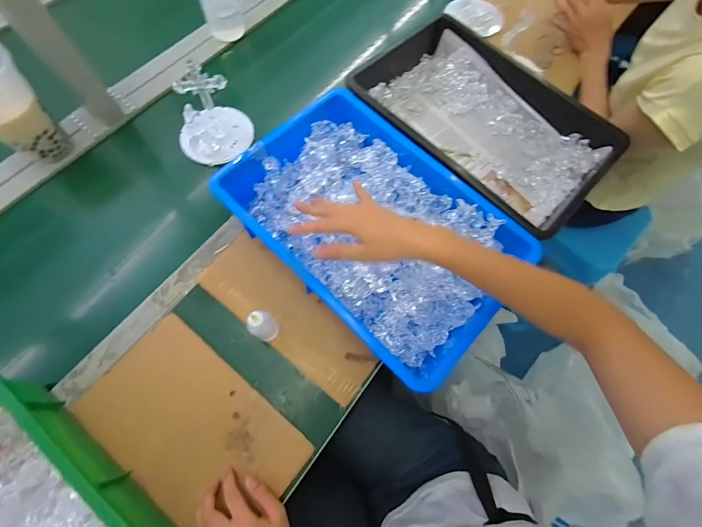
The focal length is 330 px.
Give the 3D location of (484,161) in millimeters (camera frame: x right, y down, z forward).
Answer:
(251, -192, 626)

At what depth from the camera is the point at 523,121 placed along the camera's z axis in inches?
24.42

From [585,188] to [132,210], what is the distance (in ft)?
3.217

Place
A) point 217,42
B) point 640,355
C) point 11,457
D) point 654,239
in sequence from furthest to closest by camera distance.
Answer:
point 654,239 > point 217,42 > point 11,457 > point 640,355

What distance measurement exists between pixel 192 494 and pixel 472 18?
100.7cm

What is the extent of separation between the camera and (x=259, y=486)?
1.349ft

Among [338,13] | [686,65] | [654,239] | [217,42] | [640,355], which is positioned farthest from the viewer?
[654,239]

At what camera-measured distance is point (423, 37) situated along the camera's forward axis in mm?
647

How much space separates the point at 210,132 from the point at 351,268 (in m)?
0.390

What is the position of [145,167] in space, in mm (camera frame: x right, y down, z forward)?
(-474, -222, 770)

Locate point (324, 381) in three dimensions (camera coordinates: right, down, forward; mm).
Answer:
(-38, 170, 479)

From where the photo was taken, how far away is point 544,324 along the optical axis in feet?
1.140

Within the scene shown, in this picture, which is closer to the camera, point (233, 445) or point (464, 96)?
point (233, 445)

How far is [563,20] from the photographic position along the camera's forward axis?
71.7 centimetres

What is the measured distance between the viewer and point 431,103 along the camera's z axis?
2.130 ft

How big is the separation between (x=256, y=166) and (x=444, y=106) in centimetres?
39.0

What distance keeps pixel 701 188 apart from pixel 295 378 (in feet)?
4.866

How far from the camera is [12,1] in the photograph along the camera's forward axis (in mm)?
427

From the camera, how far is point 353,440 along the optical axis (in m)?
0.579

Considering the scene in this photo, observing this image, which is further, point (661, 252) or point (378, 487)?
point (661, 252)

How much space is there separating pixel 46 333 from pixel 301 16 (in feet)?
3.326

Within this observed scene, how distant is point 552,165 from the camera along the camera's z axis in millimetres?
596

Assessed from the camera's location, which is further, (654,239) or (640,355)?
(654,239)
